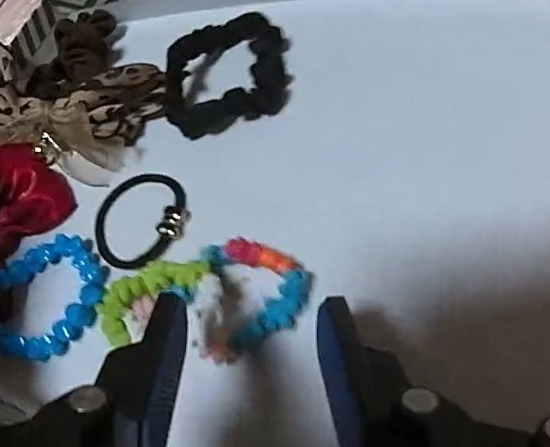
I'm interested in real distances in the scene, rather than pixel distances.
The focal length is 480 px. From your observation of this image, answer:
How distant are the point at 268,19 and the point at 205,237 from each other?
0.344 feet

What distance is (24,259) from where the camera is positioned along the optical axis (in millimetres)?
200

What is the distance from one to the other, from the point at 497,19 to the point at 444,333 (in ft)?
0.441

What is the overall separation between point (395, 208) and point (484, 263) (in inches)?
1.44

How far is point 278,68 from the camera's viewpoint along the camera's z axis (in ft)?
0.645

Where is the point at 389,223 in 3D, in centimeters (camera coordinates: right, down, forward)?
(3.9, 0.0, 16.0)

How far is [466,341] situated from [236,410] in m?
0.076

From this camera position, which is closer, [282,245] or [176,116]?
[282,245]

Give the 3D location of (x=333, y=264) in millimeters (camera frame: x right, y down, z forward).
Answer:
(20, 14, 161)

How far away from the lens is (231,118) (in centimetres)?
20.4

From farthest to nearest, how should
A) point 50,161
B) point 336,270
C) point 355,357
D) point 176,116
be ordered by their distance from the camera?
point 50,161
point 176,116
point 336,270
point 355,357

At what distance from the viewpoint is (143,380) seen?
0.283 ft

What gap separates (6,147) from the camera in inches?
9.11

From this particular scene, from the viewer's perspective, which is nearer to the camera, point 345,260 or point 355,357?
point 355,357

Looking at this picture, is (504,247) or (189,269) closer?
(504,247)

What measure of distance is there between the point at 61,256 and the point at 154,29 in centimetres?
14.1

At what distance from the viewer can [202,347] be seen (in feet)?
0.532

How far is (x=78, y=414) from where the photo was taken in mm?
73

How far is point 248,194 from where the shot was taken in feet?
0.604

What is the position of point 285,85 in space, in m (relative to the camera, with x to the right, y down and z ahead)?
(0.005, -0.059, 0.201)

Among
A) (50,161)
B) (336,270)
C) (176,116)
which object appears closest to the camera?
(336,270)

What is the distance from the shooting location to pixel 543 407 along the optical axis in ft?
0.386

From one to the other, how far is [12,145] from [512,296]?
0.246 meters
